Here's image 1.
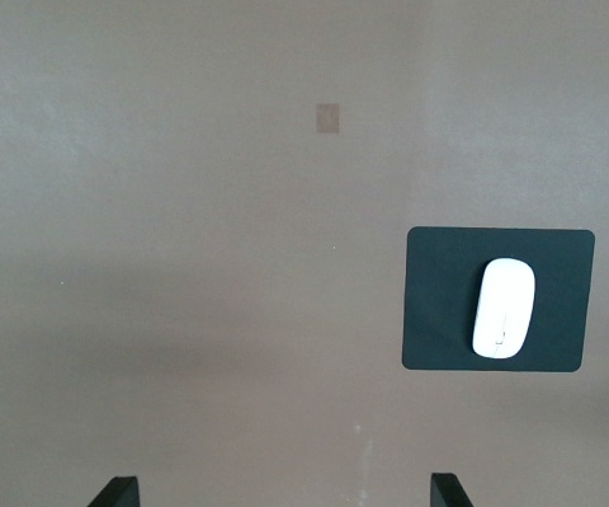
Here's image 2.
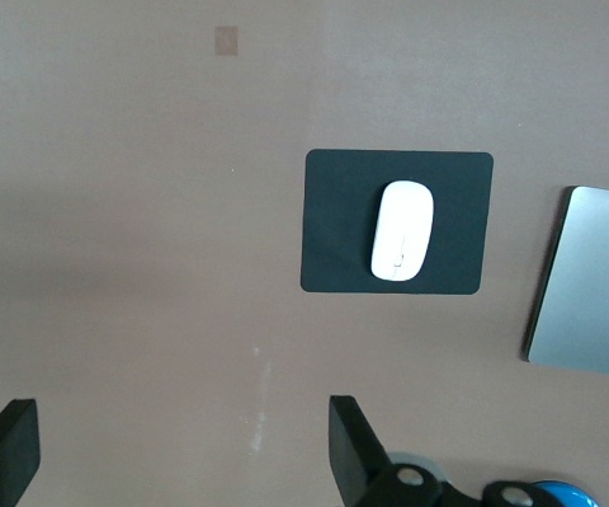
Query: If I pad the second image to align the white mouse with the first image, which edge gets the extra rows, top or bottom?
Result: top
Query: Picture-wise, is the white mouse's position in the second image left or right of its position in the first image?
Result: left
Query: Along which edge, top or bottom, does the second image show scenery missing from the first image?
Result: bottom
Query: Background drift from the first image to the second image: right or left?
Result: left
